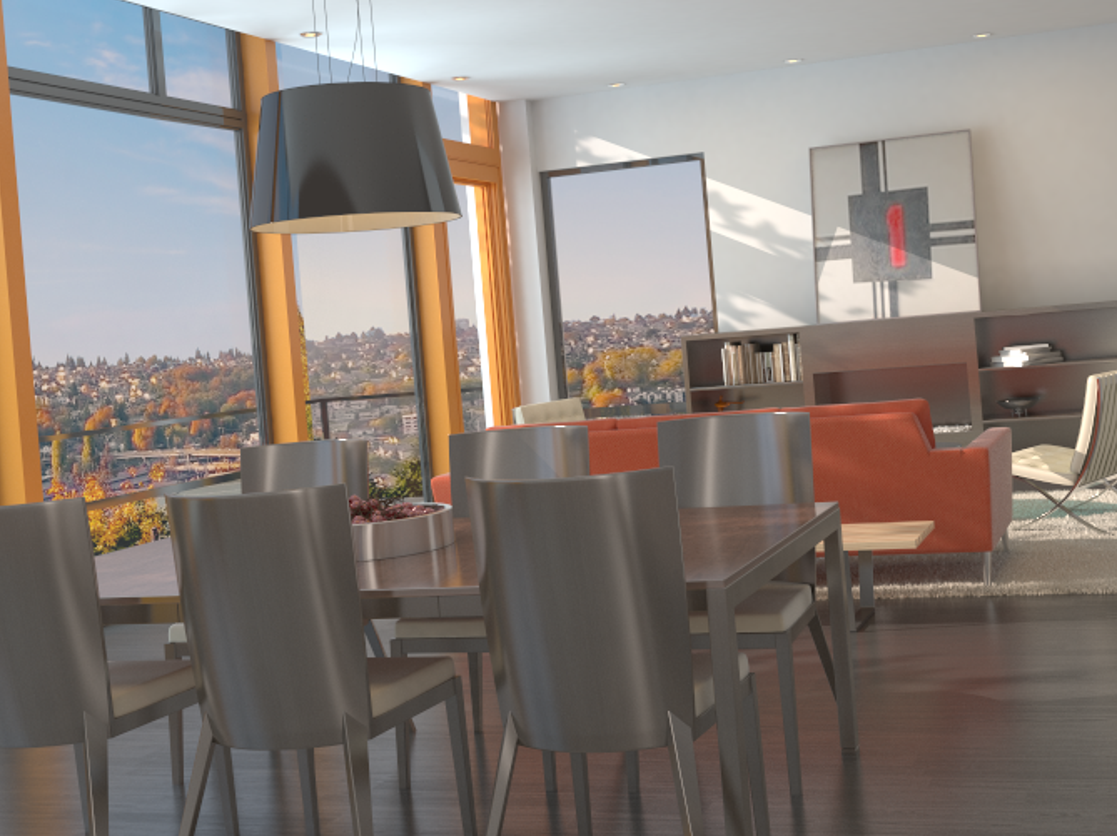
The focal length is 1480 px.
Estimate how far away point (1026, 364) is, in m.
10.36
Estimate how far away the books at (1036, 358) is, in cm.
1038.2
